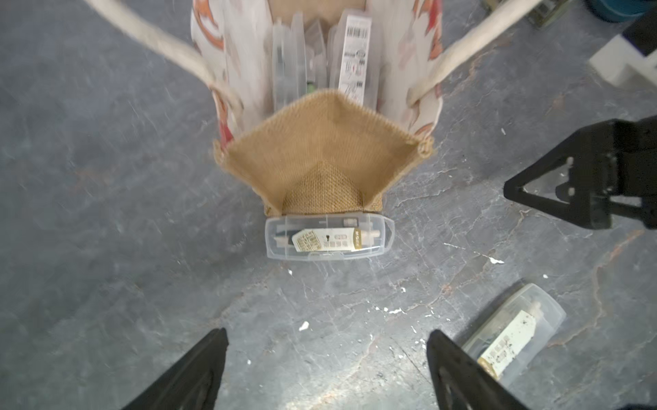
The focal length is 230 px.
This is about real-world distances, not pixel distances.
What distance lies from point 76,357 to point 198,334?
12.6 cm

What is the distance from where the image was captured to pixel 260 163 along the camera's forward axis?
5.88 inches

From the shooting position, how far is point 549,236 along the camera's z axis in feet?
0.860

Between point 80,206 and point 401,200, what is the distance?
37.0 centimetres

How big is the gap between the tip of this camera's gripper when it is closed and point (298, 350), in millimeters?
170

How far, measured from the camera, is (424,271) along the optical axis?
0.832 feet

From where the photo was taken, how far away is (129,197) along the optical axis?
0.266 m

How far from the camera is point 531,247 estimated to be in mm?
260

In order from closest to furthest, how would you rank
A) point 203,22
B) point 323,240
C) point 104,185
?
point 203,22
point 323,240
point 104,185

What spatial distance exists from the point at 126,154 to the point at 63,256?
0.403 ft

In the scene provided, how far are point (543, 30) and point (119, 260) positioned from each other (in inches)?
23.47

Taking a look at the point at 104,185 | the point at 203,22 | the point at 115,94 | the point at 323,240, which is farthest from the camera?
the point at 115,94

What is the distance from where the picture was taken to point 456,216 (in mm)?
265

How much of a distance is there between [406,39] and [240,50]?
0.134m

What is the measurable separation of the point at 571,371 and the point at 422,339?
0.155 m

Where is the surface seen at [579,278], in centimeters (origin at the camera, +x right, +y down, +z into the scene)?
(28.0, 7.4, 25.4)

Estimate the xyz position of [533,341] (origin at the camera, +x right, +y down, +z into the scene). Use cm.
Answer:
(20.2, 12.3, 22.4)

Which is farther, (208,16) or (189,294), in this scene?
(189,294)

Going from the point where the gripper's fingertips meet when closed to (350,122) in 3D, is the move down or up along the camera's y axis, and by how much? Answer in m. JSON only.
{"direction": "up", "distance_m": 0.100}

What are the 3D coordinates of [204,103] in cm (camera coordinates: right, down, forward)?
(-15.4, -12.3, 29.0)

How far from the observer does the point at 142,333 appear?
0.240m

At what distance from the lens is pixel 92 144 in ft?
0.913

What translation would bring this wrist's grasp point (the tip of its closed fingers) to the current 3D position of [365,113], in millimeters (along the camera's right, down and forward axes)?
(21, -98, 31)

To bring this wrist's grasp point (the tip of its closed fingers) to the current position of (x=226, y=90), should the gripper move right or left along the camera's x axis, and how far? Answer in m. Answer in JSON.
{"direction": "left", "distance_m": 0.058}

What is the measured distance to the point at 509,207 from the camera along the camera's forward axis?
268 millimetres

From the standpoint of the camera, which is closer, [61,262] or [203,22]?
[203,22]
